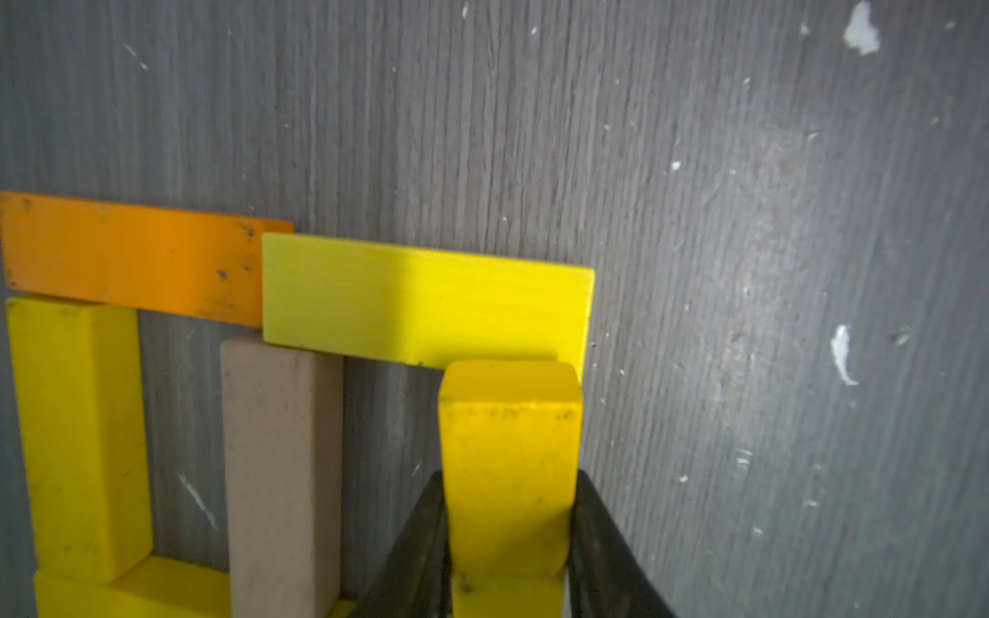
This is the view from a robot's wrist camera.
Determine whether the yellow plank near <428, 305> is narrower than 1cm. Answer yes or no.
no
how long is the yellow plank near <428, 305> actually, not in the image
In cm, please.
Roughly 8.8cm.
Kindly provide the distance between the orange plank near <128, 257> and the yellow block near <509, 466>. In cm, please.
They're about 12.2cm apart.
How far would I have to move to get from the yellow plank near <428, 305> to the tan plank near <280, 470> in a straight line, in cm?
About 6.6cm.
